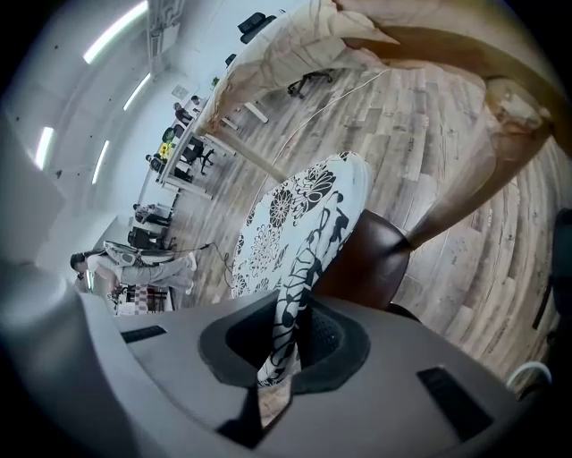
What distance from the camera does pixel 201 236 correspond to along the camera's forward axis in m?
1.761

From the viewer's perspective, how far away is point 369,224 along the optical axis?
22.0 cm

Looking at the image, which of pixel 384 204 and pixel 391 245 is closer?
pixel 391 245

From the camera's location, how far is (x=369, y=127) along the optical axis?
701 millimetres

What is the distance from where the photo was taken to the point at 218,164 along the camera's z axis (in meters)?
2.211

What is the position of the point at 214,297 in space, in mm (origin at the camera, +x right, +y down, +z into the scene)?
(-746, 753, 1196)

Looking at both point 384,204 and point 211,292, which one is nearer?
point 384,204

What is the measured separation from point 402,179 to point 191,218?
306.6 cm

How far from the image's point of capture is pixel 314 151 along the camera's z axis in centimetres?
91.9

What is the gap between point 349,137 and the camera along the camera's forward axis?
2.534 feet

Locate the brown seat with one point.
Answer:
[375, 264]

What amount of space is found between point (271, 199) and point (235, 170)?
1.550m

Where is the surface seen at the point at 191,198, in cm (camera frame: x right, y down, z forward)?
(-228.0, -61.4, 280.7)

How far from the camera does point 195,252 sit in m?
1.792

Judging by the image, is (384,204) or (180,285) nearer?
(384,204)

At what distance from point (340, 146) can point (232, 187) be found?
1242 millimetres

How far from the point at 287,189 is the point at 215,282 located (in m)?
1.358

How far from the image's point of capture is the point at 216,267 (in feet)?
4.249
